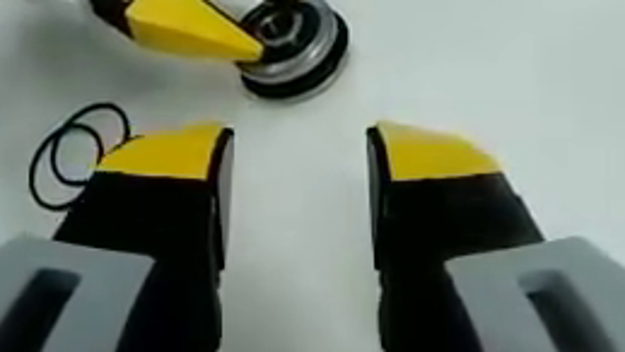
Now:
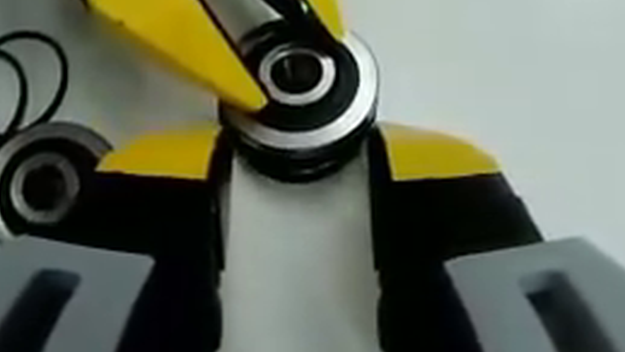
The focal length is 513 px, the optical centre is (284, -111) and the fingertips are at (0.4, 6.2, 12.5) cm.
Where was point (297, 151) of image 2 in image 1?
[288, 80]
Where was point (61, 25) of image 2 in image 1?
[115, 88]
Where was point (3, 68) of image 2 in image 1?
[81, 136]
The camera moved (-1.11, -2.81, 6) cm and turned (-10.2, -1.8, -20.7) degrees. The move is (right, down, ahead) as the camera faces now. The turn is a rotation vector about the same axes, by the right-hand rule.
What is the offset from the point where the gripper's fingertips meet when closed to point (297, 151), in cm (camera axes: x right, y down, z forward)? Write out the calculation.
Same point in image 1: (288, 80)
Lens distortion: too large to triangulate
Depth ≈ 10.7 cm
Right of the camera ≈ 0.3 cm
Down from the camera ≈ 6.1 cm
Offset = (right, down, depth) - fingertips = (0.3, 6.1, 10.7) - (0.4, 6.2, 12.5) = (-0.1, -0.1, -1.8) cm
Between the fingers? yes
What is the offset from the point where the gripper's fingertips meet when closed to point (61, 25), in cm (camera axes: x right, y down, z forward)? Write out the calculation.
Same point in image 1: (115, 88)
Lens distortion: large, but it mostly cancels out here
With the camera's turn undone = (115, 88) rotated by (10.2, 1.8, 20.7) degrees = (98, -76)
Disparity in y = -76 - 25 = -101 px
Pixels from centre = -76 - (-111) = 35 px
Depth = (focal length * move down - pixels from centre * move ahead) / disparity = (513 * (-2.81) - 35 * 6) / (-101) = (-1441.53 - 210) / (-101) = -1651.53 / (-101) = 16.4 cm
Right of the camera ≈ -7.8 cm
Down from the camera ≈ 4.8 cm
Offset = (right, down, depth) - fingertips = (-7.8, 4.8, 16.4) - (0.4, 6.2, 12.5) = (-8.2, -1.4, 3.9) cm
Between the fingers? no
